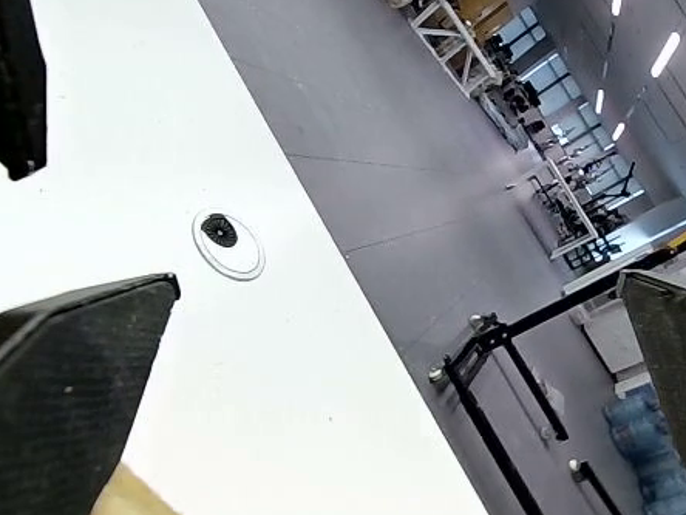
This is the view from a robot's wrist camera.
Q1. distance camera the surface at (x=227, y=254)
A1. 31.5cm.

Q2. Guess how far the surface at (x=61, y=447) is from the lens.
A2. 7.1cm.

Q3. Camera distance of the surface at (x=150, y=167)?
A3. 31.0cm.

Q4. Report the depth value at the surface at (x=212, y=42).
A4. 45.3cm.

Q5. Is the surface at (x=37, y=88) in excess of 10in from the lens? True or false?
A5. False.

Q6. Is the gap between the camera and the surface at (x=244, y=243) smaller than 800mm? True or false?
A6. True.

